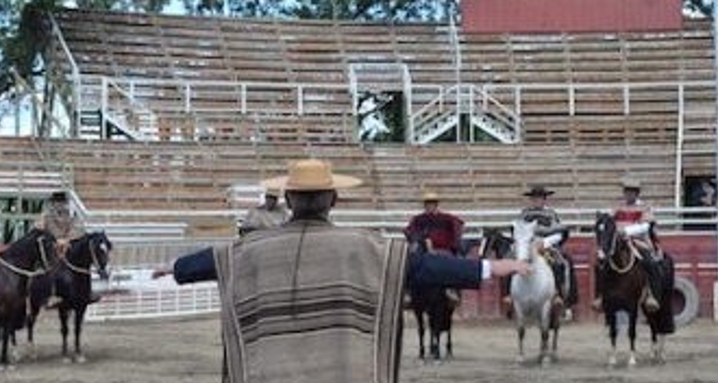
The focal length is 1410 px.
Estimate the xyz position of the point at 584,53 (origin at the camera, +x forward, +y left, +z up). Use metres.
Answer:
(39.48, -6.37, 3.91)

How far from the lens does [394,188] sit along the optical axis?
106 ft

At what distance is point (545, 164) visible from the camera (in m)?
32.7

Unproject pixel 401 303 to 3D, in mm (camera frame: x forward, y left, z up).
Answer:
(5899, -179, -470)

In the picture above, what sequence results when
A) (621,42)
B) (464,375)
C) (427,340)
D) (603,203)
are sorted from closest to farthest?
(464,375), (427,340), (603,203), (621,42)

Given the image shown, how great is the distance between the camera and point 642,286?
17.1 m

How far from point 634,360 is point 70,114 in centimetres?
2374

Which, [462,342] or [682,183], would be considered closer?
[462,342]

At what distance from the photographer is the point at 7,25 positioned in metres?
40.8

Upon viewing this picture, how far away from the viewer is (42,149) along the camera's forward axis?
33.0m

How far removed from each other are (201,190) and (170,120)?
4053mm

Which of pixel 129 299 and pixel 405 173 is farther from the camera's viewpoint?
pixel 405 173

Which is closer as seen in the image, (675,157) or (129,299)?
(129,299)

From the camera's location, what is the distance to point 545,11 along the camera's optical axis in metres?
40.9

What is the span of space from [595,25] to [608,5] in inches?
27.8

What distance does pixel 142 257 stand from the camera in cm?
2699

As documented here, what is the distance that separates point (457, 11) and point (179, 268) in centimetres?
3694

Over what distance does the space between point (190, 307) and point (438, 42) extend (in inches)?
606

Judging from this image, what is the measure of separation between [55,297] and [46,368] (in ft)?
4.61

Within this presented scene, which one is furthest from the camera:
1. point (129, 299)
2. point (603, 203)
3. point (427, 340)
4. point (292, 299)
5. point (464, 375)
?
point (603, 203)

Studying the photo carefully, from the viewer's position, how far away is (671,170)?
107 feet

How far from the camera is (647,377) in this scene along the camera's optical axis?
15217mm

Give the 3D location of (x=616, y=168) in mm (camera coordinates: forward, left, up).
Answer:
(32640, -6042, 536)
